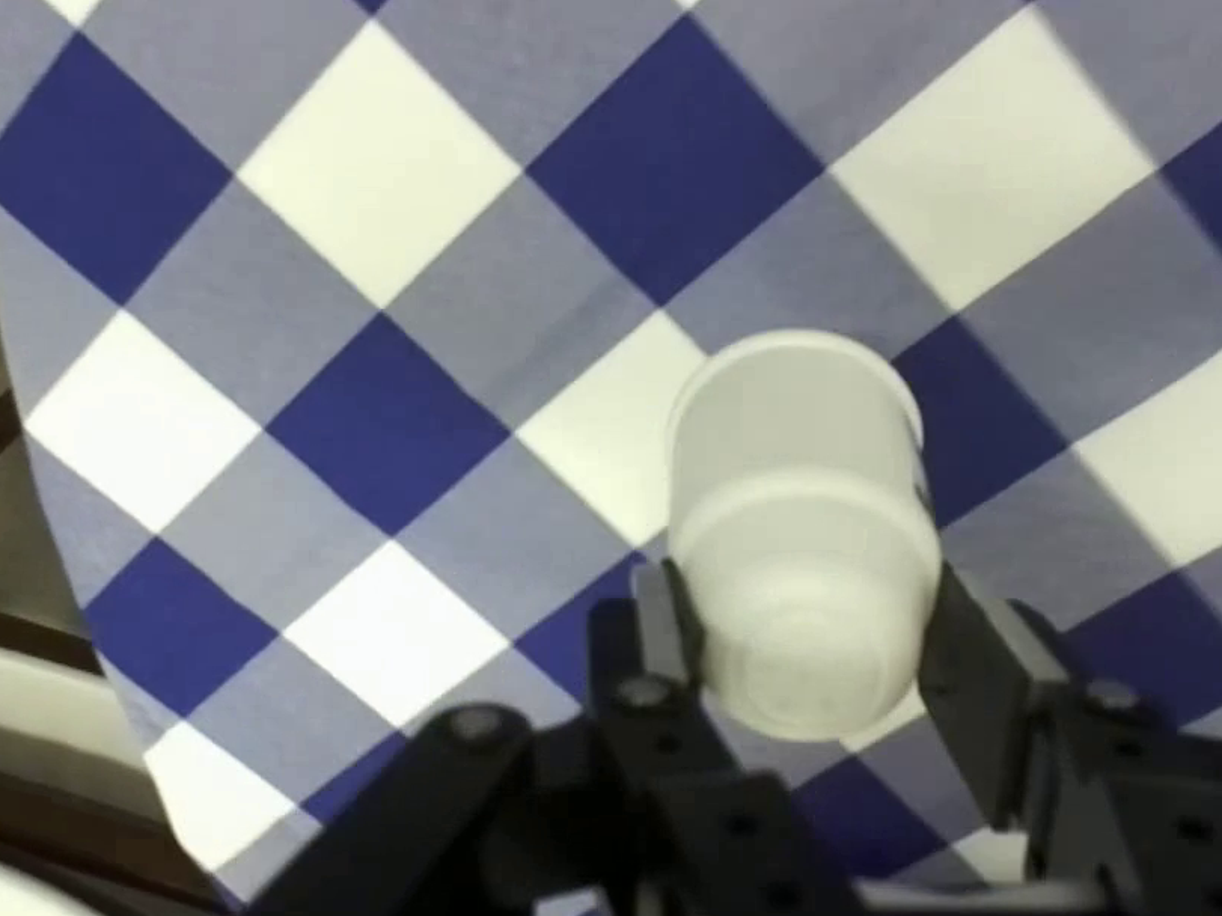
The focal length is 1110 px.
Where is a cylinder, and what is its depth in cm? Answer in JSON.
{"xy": [799, 422], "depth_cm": 16.9}
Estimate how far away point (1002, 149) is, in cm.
22.1
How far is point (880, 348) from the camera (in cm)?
24.3
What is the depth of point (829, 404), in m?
0.17
